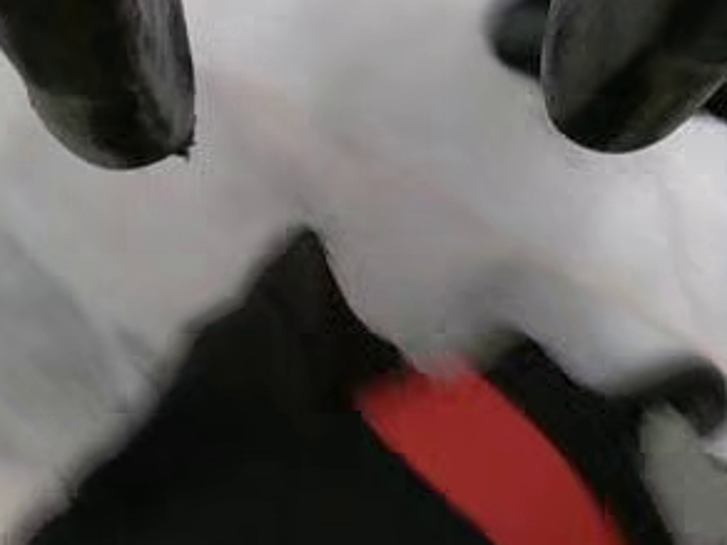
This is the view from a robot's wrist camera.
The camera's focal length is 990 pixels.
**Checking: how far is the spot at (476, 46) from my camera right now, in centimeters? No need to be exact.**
68

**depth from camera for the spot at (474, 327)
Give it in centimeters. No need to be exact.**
71

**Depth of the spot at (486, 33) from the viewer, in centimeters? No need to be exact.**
68

